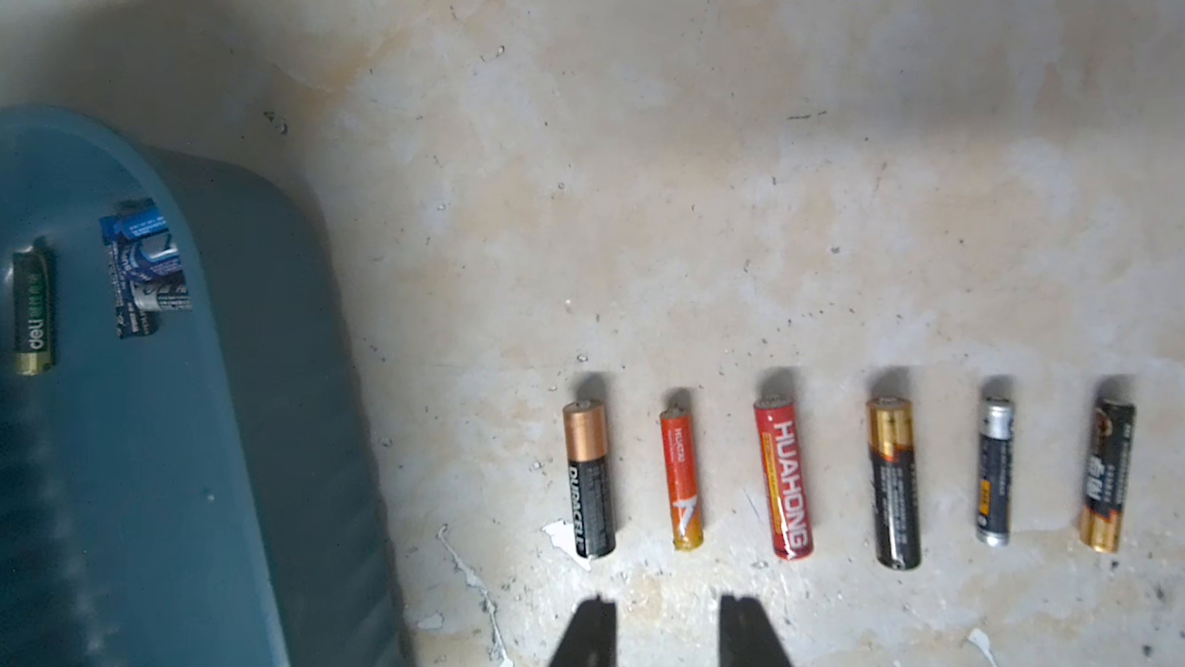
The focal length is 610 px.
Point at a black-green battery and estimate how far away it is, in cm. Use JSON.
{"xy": [31, 265], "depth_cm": 22.9}
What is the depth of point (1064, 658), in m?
0.20
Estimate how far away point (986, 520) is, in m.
0.19
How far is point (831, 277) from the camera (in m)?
0.20
